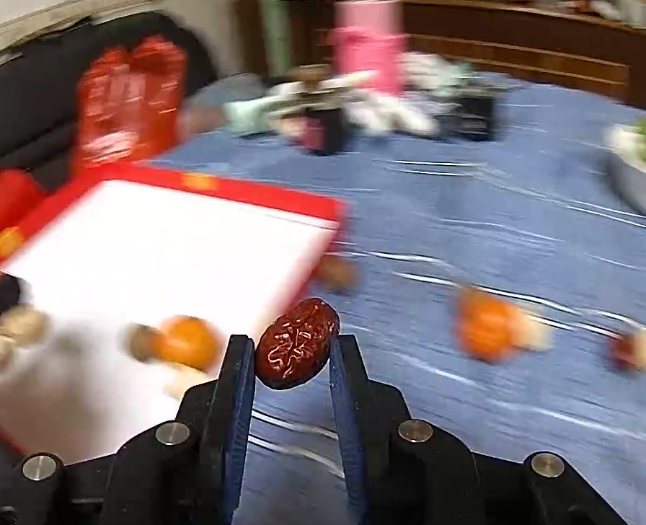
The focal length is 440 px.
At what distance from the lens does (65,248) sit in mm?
336

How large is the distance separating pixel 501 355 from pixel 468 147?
279 millimetres

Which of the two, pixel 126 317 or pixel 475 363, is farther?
pixel 126 317

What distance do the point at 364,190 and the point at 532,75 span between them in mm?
942

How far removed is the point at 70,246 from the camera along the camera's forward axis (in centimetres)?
33.8

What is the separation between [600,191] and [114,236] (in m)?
0.446

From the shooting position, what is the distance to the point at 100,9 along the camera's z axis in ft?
4.006

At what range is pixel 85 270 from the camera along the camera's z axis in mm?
313

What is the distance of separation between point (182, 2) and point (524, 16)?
1285mm

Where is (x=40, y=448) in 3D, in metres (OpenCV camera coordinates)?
(-0.152, 0.105, 0.192)

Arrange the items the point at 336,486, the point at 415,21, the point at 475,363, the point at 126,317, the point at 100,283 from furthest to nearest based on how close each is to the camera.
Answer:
the point at 415,21 > the point at 100,283 > the point at 126,317 > the point at 475,363 > the point at 336,486

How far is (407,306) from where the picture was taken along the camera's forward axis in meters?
0.270

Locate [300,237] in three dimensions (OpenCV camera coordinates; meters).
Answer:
(-0.017, -0.018, 0.331)

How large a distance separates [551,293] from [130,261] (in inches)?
11.97

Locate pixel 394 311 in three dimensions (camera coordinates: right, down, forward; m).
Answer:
(0.044, 0.030, 0.268)

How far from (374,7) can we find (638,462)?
1.694ft

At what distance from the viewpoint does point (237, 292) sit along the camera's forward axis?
288 millimetres

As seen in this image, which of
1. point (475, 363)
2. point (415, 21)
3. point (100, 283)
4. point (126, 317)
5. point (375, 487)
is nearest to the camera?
point (375, 487)

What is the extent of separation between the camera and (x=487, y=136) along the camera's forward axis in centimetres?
45.1

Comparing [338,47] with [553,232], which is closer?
[553,232]

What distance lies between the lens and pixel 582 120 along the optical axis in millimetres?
485

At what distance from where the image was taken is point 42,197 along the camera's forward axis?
0.750m

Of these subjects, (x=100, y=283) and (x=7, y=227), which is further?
(x=7, y=227)
